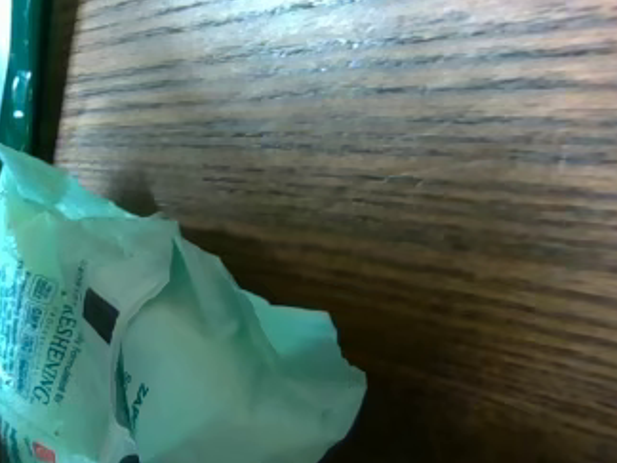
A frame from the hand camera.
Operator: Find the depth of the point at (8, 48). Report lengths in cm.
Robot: 11.4 centimeters
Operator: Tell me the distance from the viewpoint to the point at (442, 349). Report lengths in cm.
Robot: 8.1 centimeters
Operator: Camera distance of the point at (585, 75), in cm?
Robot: 6.8 centimeters
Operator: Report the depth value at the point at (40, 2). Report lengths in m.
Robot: 0.114 meters
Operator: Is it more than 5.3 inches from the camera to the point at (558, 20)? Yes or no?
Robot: no
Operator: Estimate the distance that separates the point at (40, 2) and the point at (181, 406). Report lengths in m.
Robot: 0.085 meters
